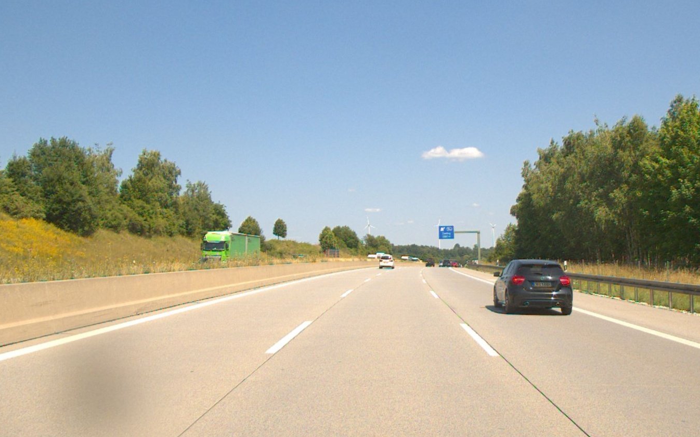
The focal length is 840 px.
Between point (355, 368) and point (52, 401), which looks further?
point (355, 368)

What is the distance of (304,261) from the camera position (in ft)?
190

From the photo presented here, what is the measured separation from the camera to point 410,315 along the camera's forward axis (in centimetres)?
2113

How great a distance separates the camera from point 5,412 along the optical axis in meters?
8.08

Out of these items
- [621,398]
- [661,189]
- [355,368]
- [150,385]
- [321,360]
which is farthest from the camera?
[661,189]

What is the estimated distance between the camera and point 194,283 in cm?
2653

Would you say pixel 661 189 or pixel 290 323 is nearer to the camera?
pixel 290 323

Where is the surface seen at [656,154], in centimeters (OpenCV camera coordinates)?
(2131, -428, 5734)

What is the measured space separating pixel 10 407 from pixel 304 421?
296cm

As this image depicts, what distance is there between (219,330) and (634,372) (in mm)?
8459

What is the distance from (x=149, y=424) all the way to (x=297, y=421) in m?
1.32

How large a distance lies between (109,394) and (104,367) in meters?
2.25

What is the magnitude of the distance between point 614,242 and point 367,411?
7113 cm

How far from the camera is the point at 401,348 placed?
13.6 meters

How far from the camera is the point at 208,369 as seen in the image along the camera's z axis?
11.2 meters

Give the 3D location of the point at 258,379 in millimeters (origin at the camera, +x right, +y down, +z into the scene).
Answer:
(-1098, 1858, 10172)

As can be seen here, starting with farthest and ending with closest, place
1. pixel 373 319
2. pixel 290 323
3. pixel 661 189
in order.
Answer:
pixel 661 189 → pixel 373 319 → pixel 290 323

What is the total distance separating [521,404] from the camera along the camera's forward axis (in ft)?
28.1

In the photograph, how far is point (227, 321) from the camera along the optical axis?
18.7 metres

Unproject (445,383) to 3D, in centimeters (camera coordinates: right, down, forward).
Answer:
(115, 189, 999)

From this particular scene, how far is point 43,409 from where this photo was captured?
8.22 m

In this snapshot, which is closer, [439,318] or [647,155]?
[439,318]

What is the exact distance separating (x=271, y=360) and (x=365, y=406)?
3812 mm
